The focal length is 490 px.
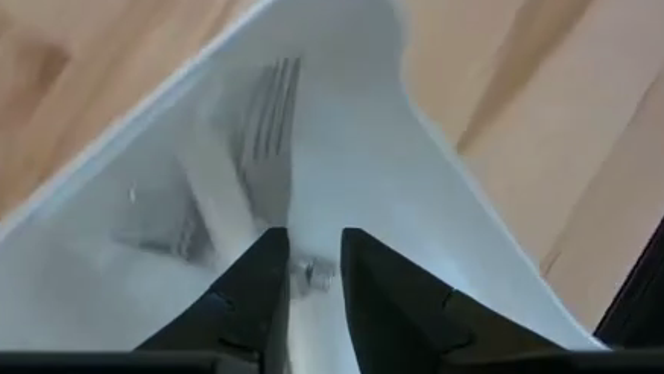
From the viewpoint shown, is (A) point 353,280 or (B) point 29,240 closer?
(A) point 353,280

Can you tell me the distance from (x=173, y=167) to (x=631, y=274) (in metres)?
0.234

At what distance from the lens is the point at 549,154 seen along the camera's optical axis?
0.239 m

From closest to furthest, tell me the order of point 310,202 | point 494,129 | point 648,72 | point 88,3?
point 88,3
point 310,202
point 494,129
point 648,72

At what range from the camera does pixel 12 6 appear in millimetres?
151

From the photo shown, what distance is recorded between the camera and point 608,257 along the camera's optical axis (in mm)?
261

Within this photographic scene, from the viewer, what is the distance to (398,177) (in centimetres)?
21.1

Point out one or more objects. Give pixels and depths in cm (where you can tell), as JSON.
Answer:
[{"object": "little", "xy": [313, 266], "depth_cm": 19.5}, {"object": "white-handled fork", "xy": [269, 148]}]

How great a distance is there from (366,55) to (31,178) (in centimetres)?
13.4

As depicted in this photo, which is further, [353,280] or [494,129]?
[494,129]

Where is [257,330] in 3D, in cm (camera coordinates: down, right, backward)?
(1.8, -1.0, -6.2)

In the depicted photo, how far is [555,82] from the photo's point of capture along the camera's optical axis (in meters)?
0.234

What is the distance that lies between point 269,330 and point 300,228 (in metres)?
0.130

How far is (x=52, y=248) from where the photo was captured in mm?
165

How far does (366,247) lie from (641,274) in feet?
0.764

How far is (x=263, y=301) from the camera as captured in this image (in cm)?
7.0

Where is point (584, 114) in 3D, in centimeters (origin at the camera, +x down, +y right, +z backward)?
(-3.4, 11.7, -24.3)

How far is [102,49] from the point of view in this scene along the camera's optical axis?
0.536 ft
